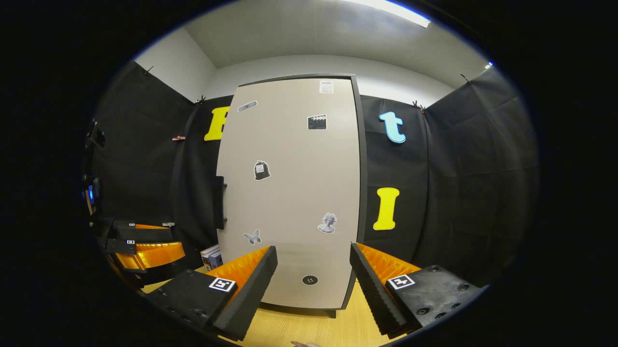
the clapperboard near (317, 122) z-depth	307 mm
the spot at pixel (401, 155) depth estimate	819 mm
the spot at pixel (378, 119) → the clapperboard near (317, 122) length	744 mm
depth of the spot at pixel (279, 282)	275 mm
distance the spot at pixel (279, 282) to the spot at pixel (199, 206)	802 mm
